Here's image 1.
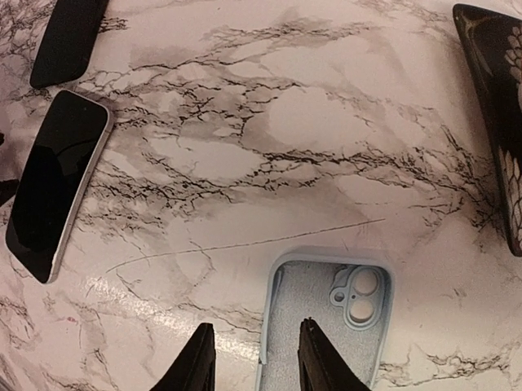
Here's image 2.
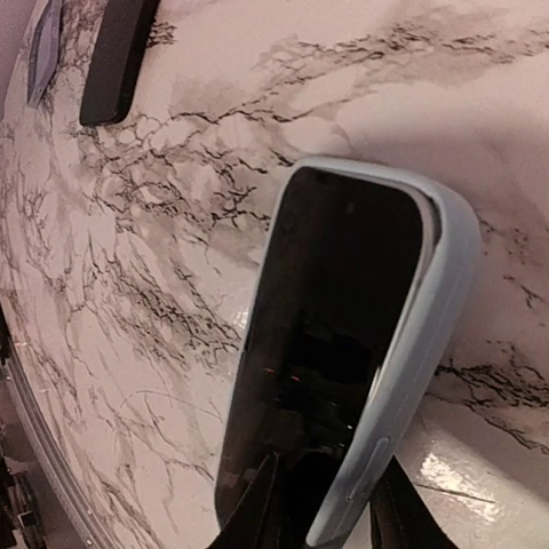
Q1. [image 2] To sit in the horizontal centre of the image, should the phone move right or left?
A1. left

